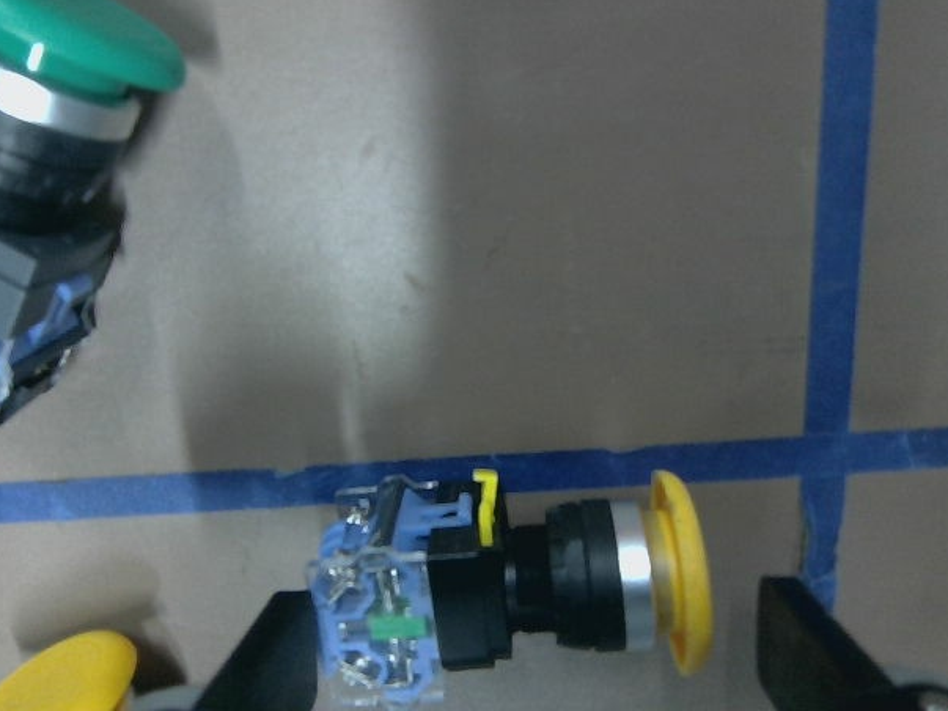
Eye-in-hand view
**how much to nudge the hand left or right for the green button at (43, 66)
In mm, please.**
Left by 77 millimeters

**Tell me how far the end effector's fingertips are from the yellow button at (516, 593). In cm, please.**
2.5 centimeters

